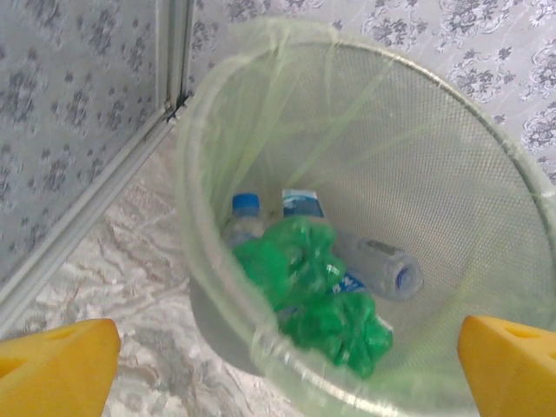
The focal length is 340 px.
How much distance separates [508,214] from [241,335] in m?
0.237

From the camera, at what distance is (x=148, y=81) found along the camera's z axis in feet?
1.645

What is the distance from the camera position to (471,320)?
0.087 m

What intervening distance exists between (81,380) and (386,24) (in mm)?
428

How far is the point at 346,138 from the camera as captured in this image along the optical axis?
352mm

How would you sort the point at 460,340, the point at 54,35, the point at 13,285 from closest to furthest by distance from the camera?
1. the point at 460,340
2. the point at 54,35
3. the point at 13,285

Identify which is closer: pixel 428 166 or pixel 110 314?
pixel 428 166

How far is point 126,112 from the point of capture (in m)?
0.487

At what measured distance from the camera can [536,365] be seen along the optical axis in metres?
0.065

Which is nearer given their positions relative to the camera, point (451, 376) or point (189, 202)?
point (189, 202)

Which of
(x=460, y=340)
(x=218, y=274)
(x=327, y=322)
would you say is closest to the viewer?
(x=460, y=340)

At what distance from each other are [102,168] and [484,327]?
0.530 m

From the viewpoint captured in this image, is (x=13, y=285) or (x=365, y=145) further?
(x=13, y=285)

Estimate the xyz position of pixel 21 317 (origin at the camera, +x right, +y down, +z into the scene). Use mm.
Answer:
(-276, 115, 356)

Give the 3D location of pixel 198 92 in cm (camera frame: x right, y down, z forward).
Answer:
(-4.9, -6.8, 19.8)

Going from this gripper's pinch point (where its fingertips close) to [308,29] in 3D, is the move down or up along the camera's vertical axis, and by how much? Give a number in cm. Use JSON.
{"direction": "up", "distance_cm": 16.6}

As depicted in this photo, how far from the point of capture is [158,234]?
43.9 centimetres

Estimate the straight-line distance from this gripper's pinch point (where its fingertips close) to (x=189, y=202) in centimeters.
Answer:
9.3

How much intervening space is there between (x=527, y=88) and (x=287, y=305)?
0.374 meters

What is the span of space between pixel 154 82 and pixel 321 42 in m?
0.358

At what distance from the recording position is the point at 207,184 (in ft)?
0.581

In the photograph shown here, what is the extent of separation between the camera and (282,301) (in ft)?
0.746

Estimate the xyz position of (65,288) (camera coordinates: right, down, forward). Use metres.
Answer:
(-0.244, 0.090, 0.380)

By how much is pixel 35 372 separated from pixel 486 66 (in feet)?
1.520

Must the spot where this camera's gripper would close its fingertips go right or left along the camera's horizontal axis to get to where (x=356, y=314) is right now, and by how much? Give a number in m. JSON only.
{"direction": "right", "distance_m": 0.050}

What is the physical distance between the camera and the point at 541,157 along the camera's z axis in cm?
44.4

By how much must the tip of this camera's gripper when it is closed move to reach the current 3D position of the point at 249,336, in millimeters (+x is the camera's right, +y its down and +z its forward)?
(-15, 20, 54)
